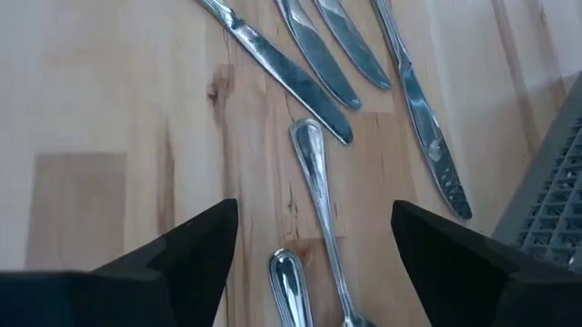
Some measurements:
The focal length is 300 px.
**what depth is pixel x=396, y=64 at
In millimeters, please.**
218

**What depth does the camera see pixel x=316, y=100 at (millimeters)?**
197

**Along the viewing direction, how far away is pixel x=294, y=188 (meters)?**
0.182

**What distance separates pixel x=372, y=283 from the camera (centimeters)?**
18.1

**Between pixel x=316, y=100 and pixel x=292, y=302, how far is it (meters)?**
0.125

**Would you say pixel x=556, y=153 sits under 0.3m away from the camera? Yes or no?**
Yes

